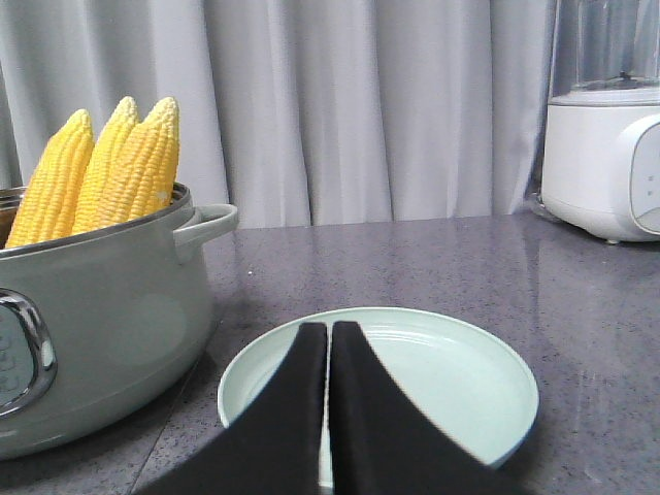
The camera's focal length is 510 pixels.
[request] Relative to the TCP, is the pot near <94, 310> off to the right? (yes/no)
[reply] No.
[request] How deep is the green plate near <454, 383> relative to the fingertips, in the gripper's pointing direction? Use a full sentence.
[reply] For the fingertips to be even with the green plate near <454, 383>, the arm must advance 183 millimetres.
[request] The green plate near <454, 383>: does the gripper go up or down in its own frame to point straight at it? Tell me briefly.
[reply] The gripper should go down.
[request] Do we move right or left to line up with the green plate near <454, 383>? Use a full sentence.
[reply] Relative to the end effector, the green plate near <454, 383> falls on the right.
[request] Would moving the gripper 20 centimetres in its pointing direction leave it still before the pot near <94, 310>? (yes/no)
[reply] No.
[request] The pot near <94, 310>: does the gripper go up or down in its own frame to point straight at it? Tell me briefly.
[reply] It's down in the gripper's frame.
